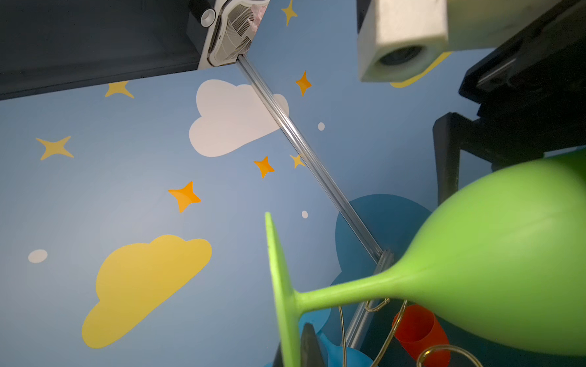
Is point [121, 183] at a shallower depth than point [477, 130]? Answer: nope
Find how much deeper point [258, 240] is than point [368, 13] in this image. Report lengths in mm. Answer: around 458 mm
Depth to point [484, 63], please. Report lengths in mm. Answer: around 134 mm
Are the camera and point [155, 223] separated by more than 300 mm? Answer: yep
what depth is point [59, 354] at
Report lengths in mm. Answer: around 311 mm
